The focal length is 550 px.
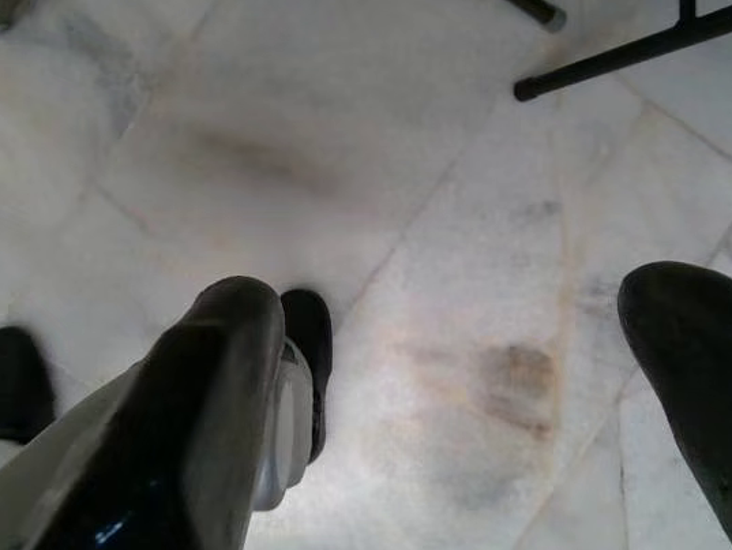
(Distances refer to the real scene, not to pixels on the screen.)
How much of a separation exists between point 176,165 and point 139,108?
74 millimetres

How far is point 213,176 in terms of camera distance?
60.9 centimetres

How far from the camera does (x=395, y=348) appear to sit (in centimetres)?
61.9

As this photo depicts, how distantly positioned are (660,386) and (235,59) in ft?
1.986

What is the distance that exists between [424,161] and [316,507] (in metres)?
0.406

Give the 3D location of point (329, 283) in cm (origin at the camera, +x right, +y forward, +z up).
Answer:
(-4.1, 61.5, -0.8)

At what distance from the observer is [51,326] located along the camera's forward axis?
0.610 metres

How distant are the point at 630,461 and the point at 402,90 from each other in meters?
0.498

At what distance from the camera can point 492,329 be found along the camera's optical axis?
2.036ft

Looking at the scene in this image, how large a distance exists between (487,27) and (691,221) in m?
0.324

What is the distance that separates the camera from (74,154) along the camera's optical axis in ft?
1.984

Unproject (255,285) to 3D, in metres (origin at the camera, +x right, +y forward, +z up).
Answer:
(-0.020, 0.100, -0.002)

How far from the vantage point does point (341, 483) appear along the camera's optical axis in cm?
62.2

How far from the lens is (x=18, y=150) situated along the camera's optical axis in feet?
1.979

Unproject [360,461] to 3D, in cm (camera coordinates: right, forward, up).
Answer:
(-0.6, 62.2, -21.0)

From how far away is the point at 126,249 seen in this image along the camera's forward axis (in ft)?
1.997

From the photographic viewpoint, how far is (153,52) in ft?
1.968

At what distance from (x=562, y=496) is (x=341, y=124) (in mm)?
492
